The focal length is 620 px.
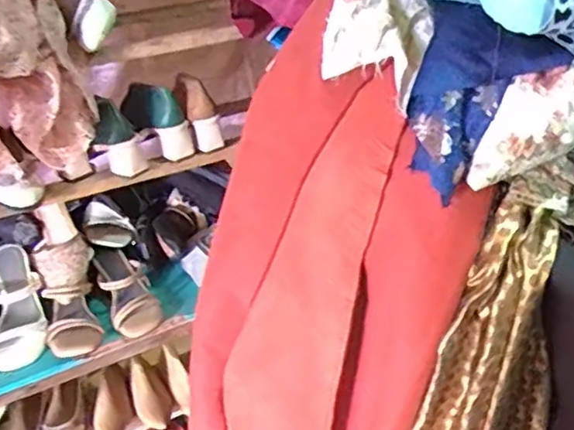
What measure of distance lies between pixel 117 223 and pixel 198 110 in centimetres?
27.9

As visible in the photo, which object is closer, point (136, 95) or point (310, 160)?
point (310, 160)

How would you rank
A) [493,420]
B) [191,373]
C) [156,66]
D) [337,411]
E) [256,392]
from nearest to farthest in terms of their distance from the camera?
[493,420], [337,411], [256,392], [191,373], [156,66]

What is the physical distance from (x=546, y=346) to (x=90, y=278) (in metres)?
0.741

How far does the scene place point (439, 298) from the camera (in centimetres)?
86.3

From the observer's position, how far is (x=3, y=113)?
845 mm

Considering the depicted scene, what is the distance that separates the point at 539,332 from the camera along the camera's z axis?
0.860m

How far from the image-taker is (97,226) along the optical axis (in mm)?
1154

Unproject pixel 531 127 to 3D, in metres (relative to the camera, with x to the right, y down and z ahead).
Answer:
(0.300, -0.108, 0.752)

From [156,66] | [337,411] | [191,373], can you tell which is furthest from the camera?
[156,66]

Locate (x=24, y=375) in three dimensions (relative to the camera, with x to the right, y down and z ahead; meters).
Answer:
(-0.418, 0.256, 0.998)

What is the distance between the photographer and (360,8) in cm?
80.8

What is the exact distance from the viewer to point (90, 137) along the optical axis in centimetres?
93.1

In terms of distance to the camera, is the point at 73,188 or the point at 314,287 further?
the point at 73,188

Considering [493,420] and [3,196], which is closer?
[493,420]

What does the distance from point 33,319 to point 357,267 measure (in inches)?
22.65

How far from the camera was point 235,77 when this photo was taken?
1494 mm

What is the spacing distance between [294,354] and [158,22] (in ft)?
2.190

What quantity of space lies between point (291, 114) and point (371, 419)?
480mm

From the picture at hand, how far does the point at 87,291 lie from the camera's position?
1067 mm

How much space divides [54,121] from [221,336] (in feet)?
1.476

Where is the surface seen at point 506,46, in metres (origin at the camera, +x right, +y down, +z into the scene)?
(0.272, -0.209, 0.759)

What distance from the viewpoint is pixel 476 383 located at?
2.808 feet
